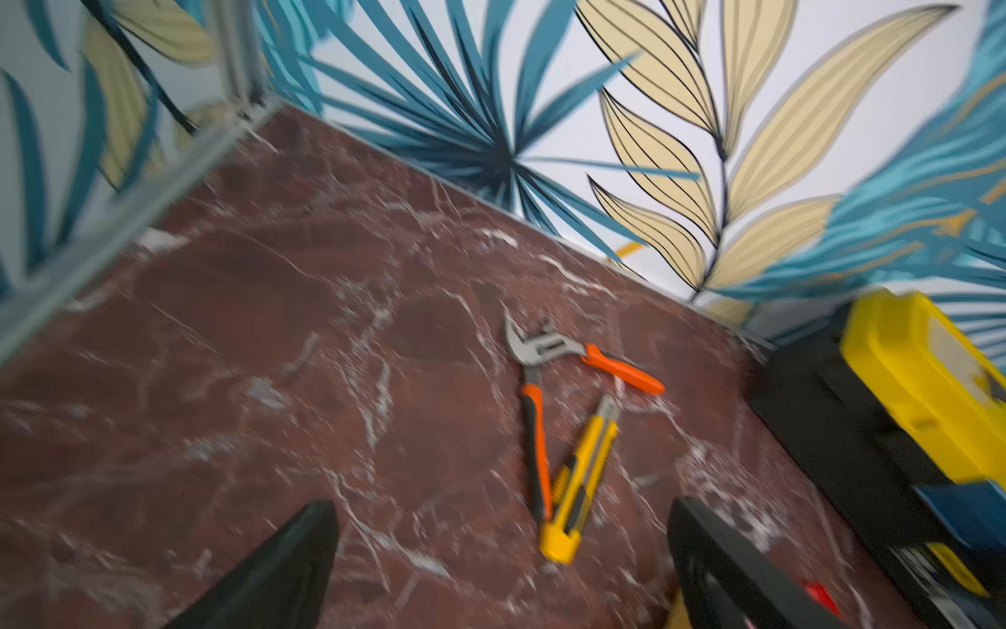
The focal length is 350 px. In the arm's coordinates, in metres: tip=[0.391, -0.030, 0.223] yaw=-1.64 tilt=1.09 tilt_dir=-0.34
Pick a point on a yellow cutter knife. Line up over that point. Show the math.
Yellow cutter knife: pixel (578, 479)
Where the gripper would land: (369, 534)
Offset right in the picture ≈ 0.169 m
Offset up in the picture ≈ 0.041 m
Picture right, in the arm's axes = (cos(yaw), sin(yaw)) = (cos(-1.64), sin(-1.64)) = (-0.069, -0.998)
Picture up, in the arm's axes = (-sin(yaw), cos(yaw)) = (0.998, -0.069)
Move = offset right × picture right + offset up × picture up = 0.169 × (-0.069, -0.998) + 0.041 × (0.998, -0.069) = (0.029, -0.171) m
New position = tip + move = (0.391, -0.030) + (0.029, -0.171) = (0.420, -0.201) m
Length of the move = √(0.029² + (-0.171)²) = 0.173 m
Already lined up (within 0.02 m)? 0.173 ≥ 0.02, so no
